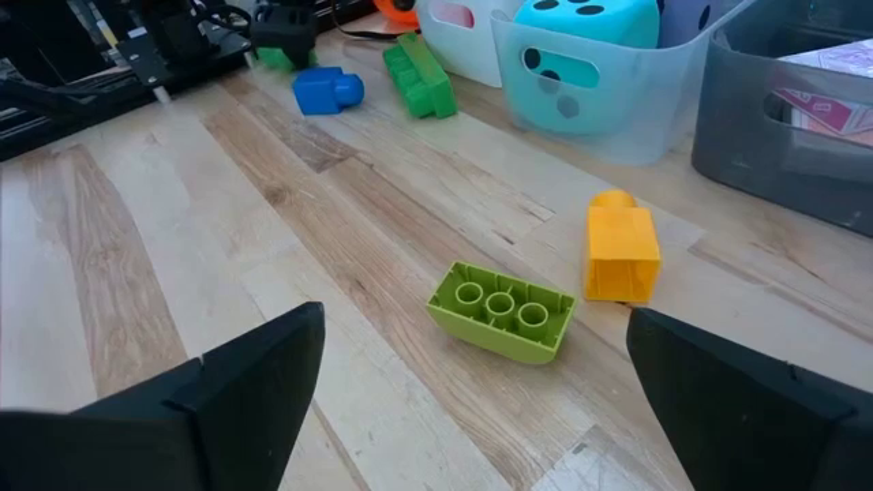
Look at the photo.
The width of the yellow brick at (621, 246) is 0.033 m.
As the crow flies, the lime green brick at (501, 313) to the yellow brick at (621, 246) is 0.066 m.
